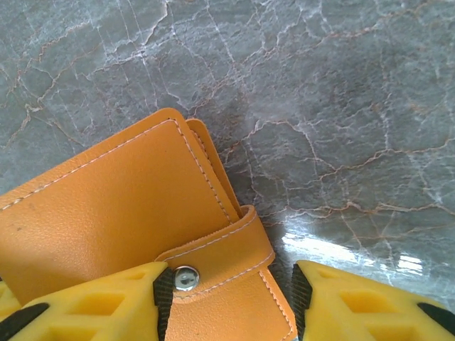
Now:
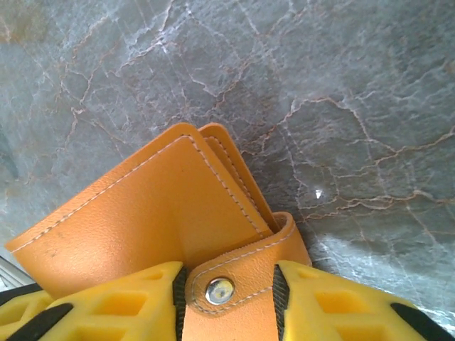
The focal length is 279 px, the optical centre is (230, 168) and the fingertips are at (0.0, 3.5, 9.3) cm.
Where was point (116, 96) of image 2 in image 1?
[84, 98]
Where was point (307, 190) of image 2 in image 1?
[262, 199]
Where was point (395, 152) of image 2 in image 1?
[335, 170]
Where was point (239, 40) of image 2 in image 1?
[216, 64]
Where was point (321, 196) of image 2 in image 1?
[273, 206]
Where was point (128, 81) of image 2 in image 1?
[99, 85]
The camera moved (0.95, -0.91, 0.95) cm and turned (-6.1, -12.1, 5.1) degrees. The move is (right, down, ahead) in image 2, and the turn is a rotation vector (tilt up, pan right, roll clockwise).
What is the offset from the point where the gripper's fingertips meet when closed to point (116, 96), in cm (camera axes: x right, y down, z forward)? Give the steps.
Same point in image 1: (84, 98)
Lens distortion: small
Corrected for the turn = (84, 98) rotated by (6.1, 12.1, -5.1) degrees = (143, 83)
Disparity in x = 143 - 116 = 27 px
Pixels from centre = 143 - 230 = -87 px
Depth = (focal length * move right - pixels from centre * move ahead) / disparity = (279 * 0.95 - (-87) * 0.95) / 27 = (265.05 - (-82.65)) / 27 = 347.7 / 27 = 12.9 cm
Right of the camera = (x - centre x) * depth / focal length = (116 - 230) * 12.9 / 279 = -5.3 cm
Down from the camera = (y - centre y) * depth / focal length = (96 - 168) * 12.9 / 279 = -3.3 cm
Offset = (right, down, depth) - fingertips = (-5.3, -3.3, 12.9) - (0.0, 3.5, 9.3) = (-5.3, -6.8, 3.6) cm
Between the fingers? no
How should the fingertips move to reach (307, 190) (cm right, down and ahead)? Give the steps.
Same point in image 1: (262, 199)
Lens distortion: small
Corrected for the turn = (262, 199) rotated by (6.1, 12.1, -5.1) degrees = (325, 164)
Disparity in y = 164 - 190 = -26 px
Pixels from centre = 164 - 168 = -4 px
Depth = (focal length * move down - pixels from centre * move ahead) / disparity = (279 * (-0.91) - (-4) * 0.95) / (-26) = (-253.89 - (-3.8)) / (-26) = -250.09 / (-26) = 9.6 cm
Right of the camera = (x - centre x) * depth / focal length = (307 - 230) * 9.6 / 279 = 2.6 cm
Down from the camera = (y - centre y) * depth / focal length = (190 - 168) * 9.6 / 279 = 0.8 cm
Offset = (right, down, depth) - fingertips = (2.6, 0.8, 9.6) - (0.0, 3.5, 9.3) = (2.6, -2.7, 0.3) cm
Between the fingers? no
